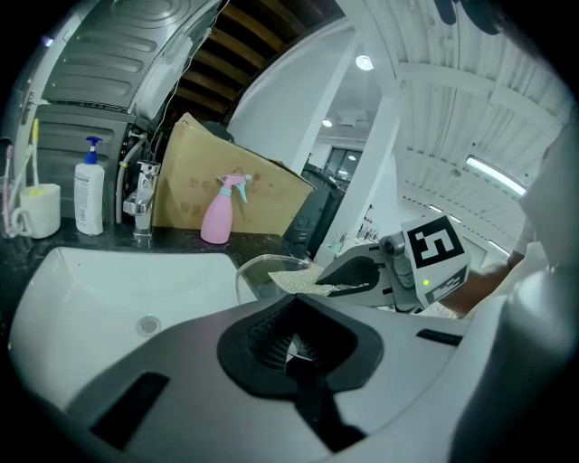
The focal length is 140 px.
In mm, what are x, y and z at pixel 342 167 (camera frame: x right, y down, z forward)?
(2223, -2649, 5445)

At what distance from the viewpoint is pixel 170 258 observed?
0.247m

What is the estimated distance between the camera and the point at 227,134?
100.1 cm

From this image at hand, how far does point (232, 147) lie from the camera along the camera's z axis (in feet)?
1.047

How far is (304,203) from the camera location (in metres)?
1.163

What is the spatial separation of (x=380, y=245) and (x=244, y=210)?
0.410 meters

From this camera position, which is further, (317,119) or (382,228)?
(382,228)

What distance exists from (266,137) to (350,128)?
5437 millimetres

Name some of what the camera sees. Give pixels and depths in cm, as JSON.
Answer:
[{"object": "cloth", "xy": [303, 283], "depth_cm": 19.4}, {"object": "lid", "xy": [258, 272], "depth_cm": 31.7}]

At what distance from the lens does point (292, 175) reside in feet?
1.612

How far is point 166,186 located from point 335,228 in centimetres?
144.2

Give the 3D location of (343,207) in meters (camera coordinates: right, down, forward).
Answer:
(0.567, -0.230, 1.423)

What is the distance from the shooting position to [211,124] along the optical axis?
88.1 centimetres

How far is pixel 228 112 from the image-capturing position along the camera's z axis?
4.948 feet

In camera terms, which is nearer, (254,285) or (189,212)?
(254,285)

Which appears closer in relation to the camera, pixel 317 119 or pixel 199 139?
pixel 199 139

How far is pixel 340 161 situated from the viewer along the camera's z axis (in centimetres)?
551.2

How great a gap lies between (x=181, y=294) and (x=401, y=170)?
14.194 ft
